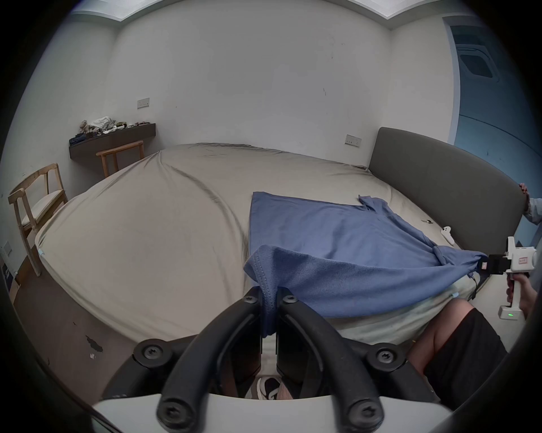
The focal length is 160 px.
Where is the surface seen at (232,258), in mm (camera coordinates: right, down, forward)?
(-78, 83, 309)

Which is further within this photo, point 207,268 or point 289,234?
point 289,234

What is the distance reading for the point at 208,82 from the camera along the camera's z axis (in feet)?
3.364

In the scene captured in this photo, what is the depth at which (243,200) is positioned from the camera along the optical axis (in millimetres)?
514

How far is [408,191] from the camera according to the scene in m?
0.911

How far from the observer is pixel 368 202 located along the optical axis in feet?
2.052

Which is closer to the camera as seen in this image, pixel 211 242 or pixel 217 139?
pixel 211 242

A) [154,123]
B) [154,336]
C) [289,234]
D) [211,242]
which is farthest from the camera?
[154,123]

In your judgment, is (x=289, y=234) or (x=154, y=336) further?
(x=289, y=234)

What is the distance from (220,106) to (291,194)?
119.2 cm

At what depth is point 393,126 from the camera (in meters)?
1.117

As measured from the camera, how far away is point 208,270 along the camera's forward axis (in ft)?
0.903

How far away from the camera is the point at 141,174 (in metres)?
0.624

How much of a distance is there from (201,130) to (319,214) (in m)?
1.392

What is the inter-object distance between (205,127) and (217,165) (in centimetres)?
78.3

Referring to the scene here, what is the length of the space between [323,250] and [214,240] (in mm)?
246

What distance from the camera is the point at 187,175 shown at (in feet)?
2.091

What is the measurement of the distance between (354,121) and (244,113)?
1.039m

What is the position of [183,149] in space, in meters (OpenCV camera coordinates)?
(-0.725, -0.564, 1.124)

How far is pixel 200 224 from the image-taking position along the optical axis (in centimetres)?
38.2

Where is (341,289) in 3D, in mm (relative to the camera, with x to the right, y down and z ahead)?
(71, 74, 143)

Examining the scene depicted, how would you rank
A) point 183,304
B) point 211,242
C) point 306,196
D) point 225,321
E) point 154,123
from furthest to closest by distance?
point 154,123
point 306,196
point 211,242
point 183,304
point 225,321

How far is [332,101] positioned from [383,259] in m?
1.460
